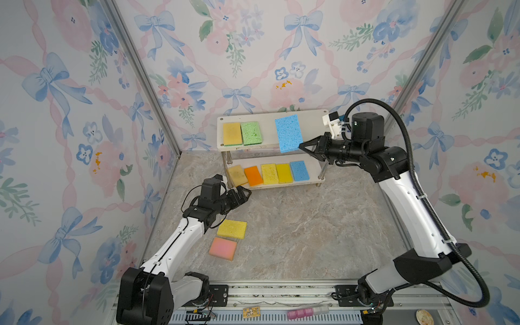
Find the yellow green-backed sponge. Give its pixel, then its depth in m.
(232, 133), 0.792 m
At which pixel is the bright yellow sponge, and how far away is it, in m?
(283, 169), 1.045 m
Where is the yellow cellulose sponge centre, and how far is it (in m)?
(269, 173), 1.025 m
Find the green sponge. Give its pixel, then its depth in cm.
(251, 131), 79.5 cm
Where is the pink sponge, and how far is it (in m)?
(225, 249), 0.854 m
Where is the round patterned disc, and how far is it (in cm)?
(423, 317), 71.2 cm
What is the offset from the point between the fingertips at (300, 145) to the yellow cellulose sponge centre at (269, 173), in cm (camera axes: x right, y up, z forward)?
-8.3, -8.7, 38.5
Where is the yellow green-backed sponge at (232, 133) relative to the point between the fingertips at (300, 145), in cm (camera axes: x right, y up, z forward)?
-23.6, 6.9, 15.2
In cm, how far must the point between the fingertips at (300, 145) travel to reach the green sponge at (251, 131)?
23.9
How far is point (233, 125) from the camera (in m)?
0.81
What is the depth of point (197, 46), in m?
0.82
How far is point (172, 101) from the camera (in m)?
1.01
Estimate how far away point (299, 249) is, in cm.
87.2
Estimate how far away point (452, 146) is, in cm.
73.7
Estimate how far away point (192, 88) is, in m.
0.96
